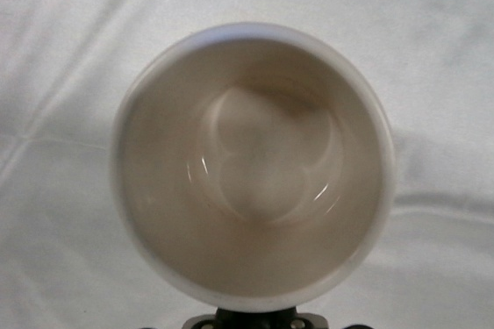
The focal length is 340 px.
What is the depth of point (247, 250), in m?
0.15
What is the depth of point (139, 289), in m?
0.29
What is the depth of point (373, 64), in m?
0.25
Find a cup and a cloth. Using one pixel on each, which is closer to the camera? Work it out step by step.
Cup: pixel (252, 153), depth ≈ 18.2 cm
Cloth: pixel (454, 43), depth ≈ 24.5 cm
Compare the depths: 18.2 < 24.5
Closer to the camera: cup
